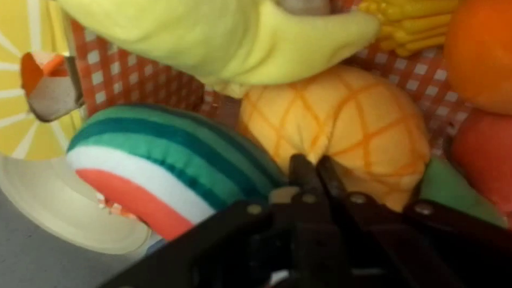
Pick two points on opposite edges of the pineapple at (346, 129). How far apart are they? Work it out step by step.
Actual size ≈ 8.5 cm
Opposite edges: (245, 93), (429, 158)
Size in the image = √((429 − 245)² + (158 − 93)²) = 195 px
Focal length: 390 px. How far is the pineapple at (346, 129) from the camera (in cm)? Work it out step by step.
Depth = focal length × actual size ÷ size in the image = 390 × 8.5 ÷ 195 = 17.0 cm
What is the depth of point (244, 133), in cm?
18.4
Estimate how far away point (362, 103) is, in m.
0.166
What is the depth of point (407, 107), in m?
0.172
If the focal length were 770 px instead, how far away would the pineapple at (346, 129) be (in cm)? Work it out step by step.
Depth = focal length × actual size ÷ size in the image = 770 × 8.5 ÷ 195 = 33.6 cm
